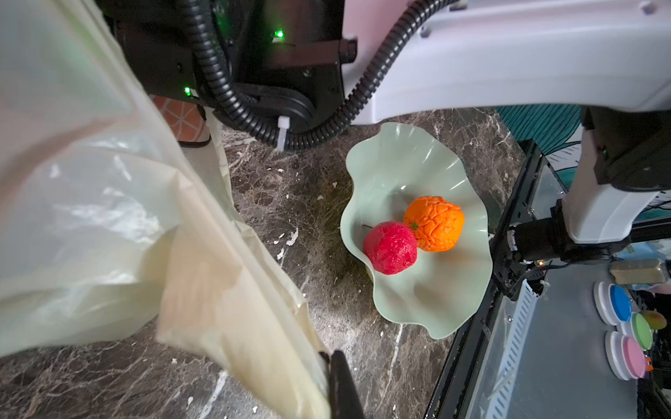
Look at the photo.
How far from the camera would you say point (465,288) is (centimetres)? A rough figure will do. 32 centimetres.
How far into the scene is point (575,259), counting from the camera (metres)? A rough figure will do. Maybe 0.39 metres.
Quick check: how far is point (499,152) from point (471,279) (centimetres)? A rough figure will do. My estimate is 35 centimetres.
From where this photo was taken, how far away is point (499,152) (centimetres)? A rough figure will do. It's 56 centimetres away.
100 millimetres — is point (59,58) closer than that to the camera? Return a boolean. true
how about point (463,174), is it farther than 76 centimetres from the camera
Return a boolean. false
